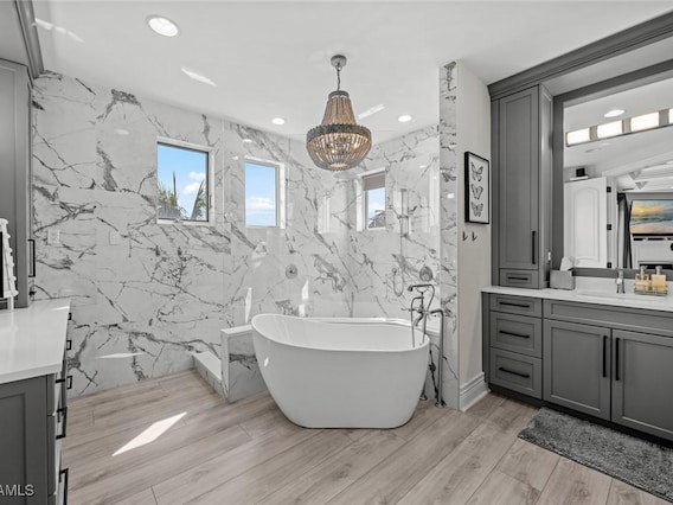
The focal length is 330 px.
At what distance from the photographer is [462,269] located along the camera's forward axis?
2705mm

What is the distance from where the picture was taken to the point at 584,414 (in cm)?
240

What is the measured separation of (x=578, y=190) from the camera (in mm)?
2915

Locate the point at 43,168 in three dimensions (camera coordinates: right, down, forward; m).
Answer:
(-2.40, -0.68, 2.69)

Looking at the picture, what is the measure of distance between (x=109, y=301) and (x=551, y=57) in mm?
4223

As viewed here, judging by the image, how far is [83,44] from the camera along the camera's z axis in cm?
236

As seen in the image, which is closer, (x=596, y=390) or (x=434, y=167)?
(x=596, y=390)

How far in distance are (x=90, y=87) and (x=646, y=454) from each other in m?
4.92

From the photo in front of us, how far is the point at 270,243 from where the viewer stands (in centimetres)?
412

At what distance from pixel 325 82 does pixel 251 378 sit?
267 cm

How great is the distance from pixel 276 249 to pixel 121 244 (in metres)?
1.67

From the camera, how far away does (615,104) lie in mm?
2762

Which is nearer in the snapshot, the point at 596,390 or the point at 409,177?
the point at 596,390

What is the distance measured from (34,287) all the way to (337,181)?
3.47 metres

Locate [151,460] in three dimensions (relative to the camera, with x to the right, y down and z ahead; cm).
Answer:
(-111, 125, 198)

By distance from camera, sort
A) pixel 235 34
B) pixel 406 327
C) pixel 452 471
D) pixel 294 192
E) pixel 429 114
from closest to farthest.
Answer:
1. pixel 452 471
2. pixel 235 34
3. pixel 406 327
4. pixel 429 114
5. pixel 294 192

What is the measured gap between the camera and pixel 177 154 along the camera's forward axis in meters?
3.49

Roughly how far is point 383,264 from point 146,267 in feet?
9.09

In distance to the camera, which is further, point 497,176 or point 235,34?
point 497,176

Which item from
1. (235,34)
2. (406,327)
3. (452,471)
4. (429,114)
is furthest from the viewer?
(429,114)

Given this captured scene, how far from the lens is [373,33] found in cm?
230

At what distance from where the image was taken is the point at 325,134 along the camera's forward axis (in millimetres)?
2384

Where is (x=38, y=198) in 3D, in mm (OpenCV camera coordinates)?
(-2424, -438, 2668)
